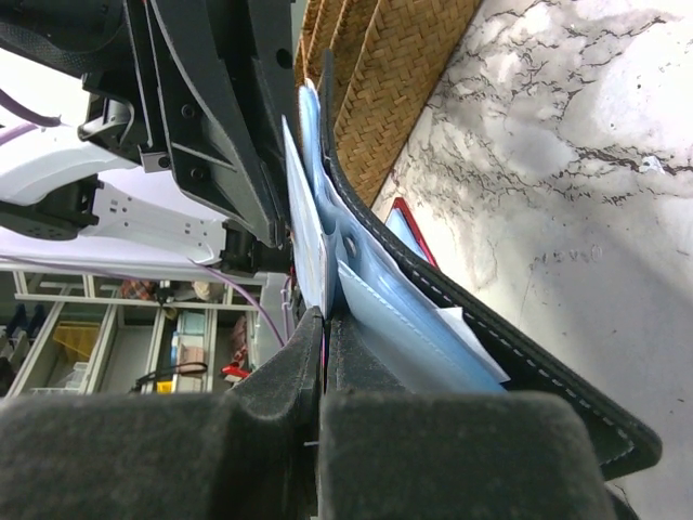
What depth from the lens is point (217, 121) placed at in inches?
6.55

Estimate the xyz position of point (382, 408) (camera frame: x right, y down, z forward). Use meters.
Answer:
(0.003, 0.011, 0.033)

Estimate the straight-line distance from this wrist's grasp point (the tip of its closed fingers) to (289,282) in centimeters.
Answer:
64.4

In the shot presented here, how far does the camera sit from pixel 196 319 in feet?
9.80

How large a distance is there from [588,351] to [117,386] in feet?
9.54

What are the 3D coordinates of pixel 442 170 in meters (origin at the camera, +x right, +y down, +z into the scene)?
(0.064, -0.064, 0.293)

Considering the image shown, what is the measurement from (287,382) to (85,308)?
10.657 ft

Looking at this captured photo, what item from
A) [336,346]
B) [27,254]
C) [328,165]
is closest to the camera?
[336,346]

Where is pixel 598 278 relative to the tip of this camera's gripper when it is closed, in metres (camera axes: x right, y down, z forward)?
(0.105, -0.013, 0.020)

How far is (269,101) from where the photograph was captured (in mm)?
178

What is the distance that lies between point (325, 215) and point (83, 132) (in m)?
0.29

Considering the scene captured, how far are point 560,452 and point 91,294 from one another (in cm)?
315.0

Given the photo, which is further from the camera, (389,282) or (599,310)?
(599,310)

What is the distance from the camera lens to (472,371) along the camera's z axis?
4.06 inches

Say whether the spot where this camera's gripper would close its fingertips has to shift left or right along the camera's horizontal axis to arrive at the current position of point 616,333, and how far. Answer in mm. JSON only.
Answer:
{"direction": "right", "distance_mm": 107}

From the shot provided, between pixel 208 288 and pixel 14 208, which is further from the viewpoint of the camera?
pixel 208 288

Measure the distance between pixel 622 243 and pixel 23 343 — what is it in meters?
3.31

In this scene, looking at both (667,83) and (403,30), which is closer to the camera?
(667,83)

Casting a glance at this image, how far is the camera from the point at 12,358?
2.52 meters

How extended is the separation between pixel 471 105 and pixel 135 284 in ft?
9.54

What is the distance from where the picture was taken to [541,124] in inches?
8.04

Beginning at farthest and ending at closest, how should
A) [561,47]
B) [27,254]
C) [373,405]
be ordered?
[27,254]
[561,47]
[373,405]

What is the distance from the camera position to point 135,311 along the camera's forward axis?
9.620 feet

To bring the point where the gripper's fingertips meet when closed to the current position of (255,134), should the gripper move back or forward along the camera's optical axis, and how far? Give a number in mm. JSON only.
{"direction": "forward", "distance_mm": 35}

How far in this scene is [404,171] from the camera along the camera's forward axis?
1.153 ft

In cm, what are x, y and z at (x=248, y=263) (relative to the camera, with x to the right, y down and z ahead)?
(-16.5, 0.1, 69.1)

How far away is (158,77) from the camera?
18.6cm
